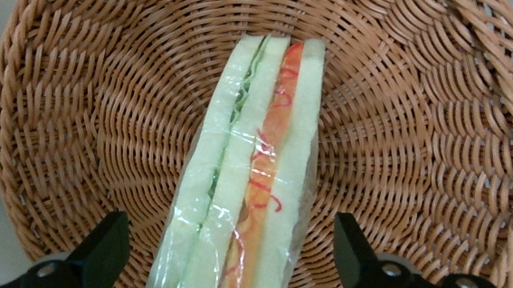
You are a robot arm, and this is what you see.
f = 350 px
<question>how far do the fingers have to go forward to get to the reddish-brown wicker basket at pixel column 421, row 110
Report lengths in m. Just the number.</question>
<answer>0.04</answer>
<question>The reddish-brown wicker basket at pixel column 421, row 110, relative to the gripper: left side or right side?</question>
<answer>right</answer>
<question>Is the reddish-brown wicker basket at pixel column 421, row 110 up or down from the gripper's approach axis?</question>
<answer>up</answer>
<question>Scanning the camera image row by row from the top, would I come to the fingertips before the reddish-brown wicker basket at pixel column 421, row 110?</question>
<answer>no</answer>
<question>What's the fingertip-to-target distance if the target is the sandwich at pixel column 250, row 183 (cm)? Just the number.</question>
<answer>3</answer>
